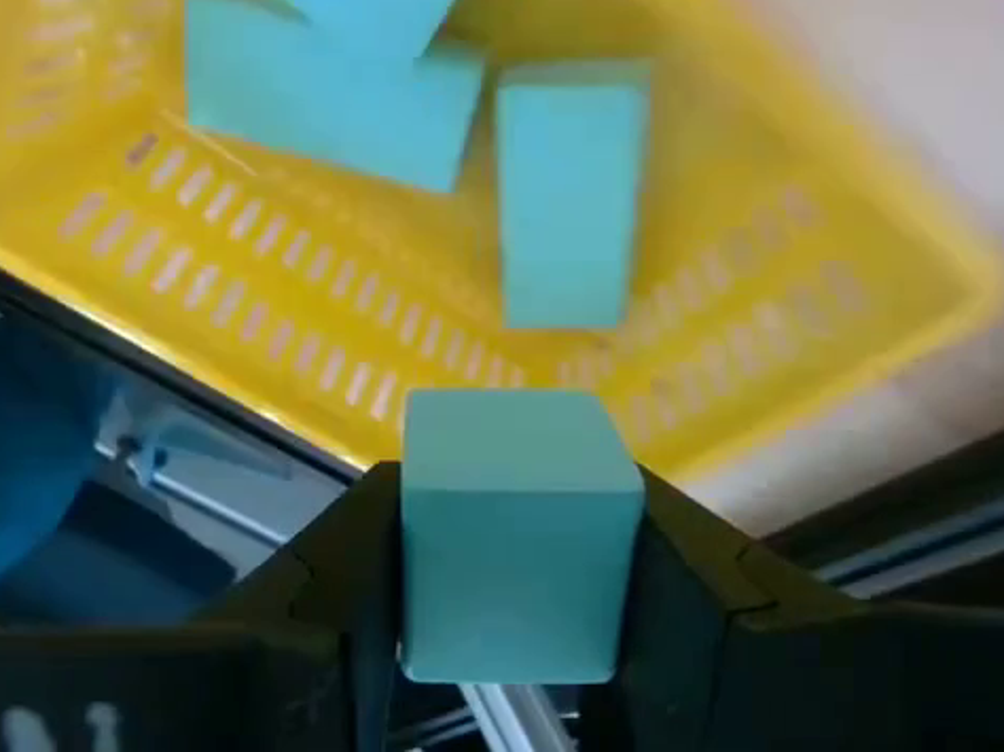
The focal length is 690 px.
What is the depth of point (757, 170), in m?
0.154
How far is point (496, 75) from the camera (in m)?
0.150
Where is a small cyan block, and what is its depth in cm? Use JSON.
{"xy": [524, 479], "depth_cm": 8.4}
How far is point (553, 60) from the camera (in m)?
0.146
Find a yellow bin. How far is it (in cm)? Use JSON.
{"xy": [297, 276], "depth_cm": 17.4}
